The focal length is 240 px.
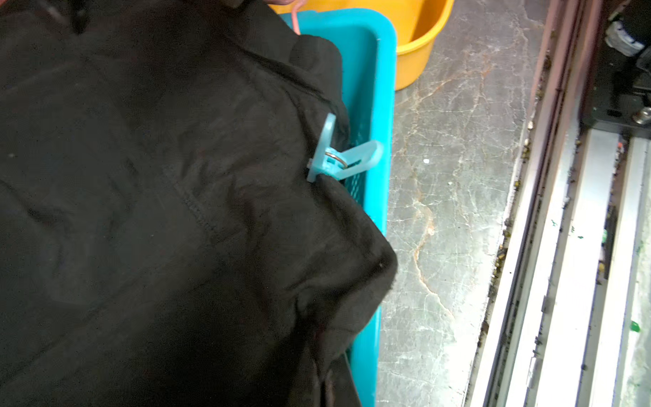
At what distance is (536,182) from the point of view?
0.232 m

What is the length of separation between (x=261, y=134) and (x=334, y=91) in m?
0.054

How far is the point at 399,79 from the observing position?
0.251 meters

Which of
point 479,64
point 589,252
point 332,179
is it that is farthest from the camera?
point 479,64

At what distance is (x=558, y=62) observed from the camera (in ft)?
0.839

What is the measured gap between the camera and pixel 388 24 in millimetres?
169

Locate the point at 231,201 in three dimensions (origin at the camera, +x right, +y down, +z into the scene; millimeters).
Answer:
(-59, -1, 147)

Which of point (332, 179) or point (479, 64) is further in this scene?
point (479, 64)

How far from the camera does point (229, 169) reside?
152mm

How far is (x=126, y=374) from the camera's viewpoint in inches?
5.28

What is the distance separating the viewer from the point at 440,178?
0.238 metres

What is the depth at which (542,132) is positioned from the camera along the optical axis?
0.792 feet

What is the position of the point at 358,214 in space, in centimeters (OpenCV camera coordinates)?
(1.7, 0.6, 12.4)

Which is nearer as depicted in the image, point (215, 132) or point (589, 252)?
point (215, 132)

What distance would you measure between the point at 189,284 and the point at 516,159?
0.956 ft

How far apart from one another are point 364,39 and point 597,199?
0.769 feet

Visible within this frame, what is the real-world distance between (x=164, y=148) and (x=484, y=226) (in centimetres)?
26.7

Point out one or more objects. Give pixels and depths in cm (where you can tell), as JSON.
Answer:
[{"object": "pink hanger", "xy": [296, 16]}, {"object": "teal pin", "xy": [344, 155], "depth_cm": 13.7}]
